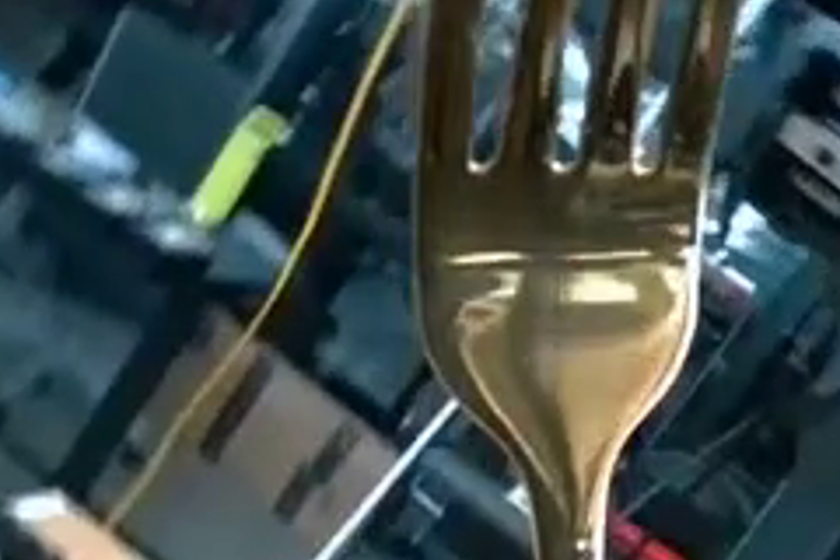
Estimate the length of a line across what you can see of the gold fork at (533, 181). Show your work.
Real span ~ 2.7 cm
Edges: (422, 161), (701, 212)
Apparent span = sqrt((701 - 422)**2 + (212 - 161)**2) = 284 px
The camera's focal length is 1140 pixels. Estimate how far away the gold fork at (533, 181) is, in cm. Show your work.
Depth = focal length * real span / apparent span = 1140 * 2.7 / 284 = 10.8 cm
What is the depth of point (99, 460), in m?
2.34
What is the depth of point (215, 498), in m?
3.25
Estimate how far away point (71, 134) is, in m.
2.21
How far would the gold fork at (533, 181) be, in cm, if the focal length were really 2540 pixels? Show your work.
Depth = focal length * real span / apparent span = 2540 * 2.7 / 284 = 24.1 cm
